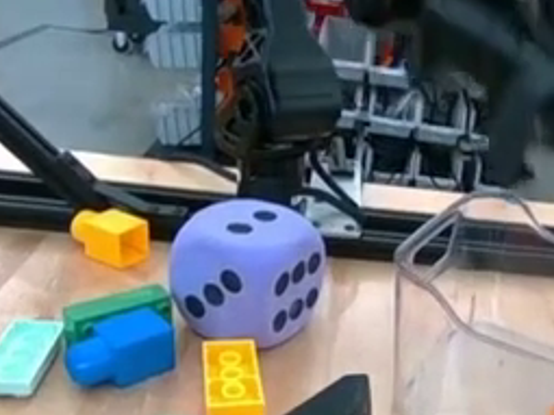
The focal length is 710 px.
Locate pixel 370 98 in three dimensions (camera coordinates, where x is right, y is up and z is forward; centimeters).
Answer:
(29.5, 33.4, 219.2)

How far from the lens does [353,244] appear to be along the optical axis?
624 millimetres

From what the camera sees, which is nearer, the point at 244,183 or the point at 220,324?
the point at 220,324

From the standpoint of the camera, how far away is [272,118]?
22.23 inches

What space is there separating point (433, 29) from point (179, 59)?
8.234 feet

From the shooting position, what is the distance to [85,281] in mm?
572

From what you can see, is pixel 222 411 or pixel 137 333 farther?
pixel 137 333

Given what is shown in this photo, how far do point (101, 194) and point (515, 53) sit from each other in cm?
37.9

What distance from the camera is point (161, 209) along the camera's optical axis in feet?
2.104

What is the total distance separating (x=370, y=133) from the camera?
222.0 centimetres

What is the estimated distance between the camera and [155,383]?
0.457 m

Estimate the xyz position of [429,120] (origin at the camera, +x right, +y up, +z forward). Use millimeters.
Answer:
(479, 274, 2184)

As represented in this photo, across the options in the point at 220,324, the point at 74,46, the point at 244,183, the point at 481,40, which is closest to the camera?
the point at 481,40

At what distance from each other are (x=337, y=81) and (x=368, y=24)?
0.137 meters

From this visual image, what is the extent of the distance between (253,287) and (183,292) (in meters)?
0.055

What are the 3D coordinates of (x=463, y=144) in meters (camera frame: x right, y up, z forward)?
(0.590, 0.203, 2.175)

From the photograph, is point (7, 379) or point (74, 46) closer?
point (7, 379)

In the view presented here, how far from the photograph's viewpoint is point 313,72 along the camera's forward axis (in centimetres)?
57.4

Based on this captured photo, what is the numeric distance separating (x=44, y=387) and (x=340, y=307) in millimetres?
213

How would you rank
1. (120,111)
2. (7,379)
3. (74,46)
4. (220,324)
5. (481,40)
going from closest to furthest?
(481,40), (7,379), (220,324), (120,111), (74,46)

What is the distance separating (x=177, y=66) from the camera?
2.855 metres

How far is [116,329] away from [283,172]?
216mm

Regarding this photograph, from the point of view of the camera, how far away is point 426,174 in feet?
7.348
